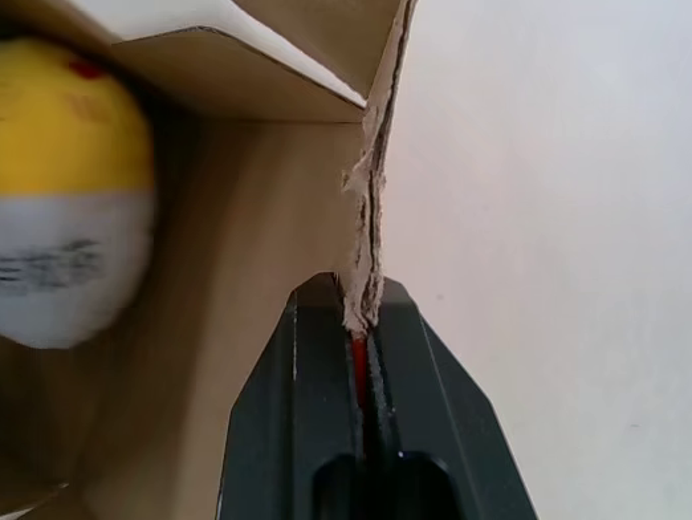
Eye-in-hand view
Prompt: distance from camera to point 340,307?
A. 4.2 centimetres
B. 7.3 centimetres
Response: B

Prompt: which one is more distant point 390,401 or point 118,133
A. point 390,401
B. point 118,133
Response: B

Prompt: Please estimate how far point 41,173 lies from point 47,242. Report lengths in centimetres.
Response: 1.7 centimetres

Prompt: What is the distance between the camera and point 47,242?
A. 7.5 centimetres
B. 20.9 centimetres
C. 12.5 centimetres
Response: C

Prompt: In this picture, how far from the camera is point 81,182?
A. 8.5 centimetres
B. 12.6 centimetres
Response: B

